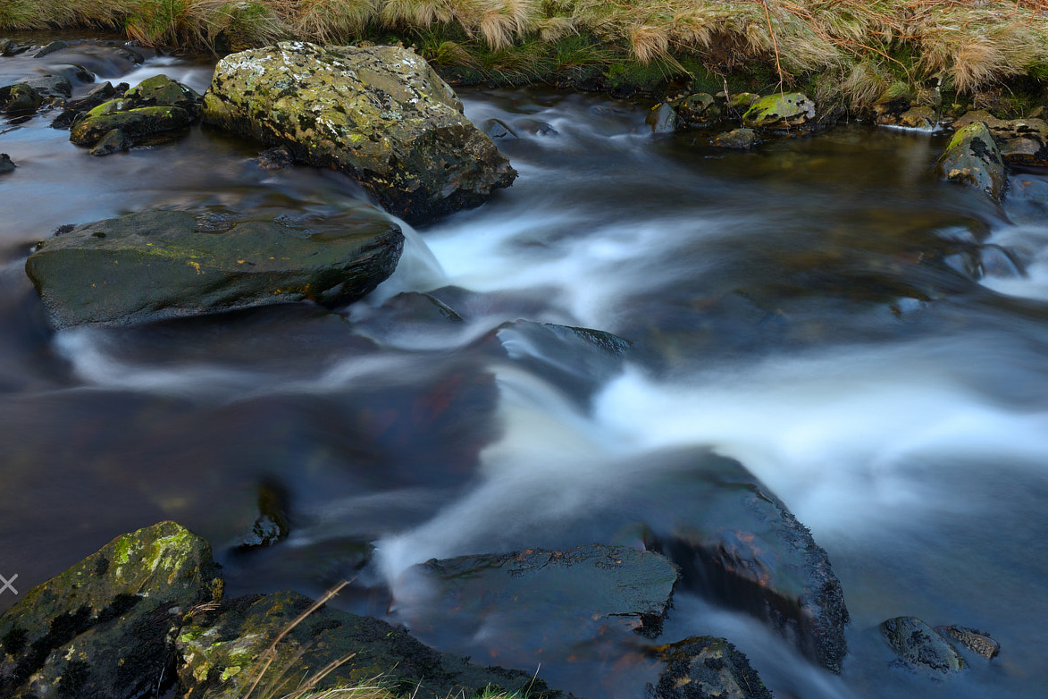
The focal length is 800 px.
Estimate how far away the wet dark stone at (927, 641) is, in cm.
304.5
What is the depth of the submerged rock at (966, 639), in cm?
311.7
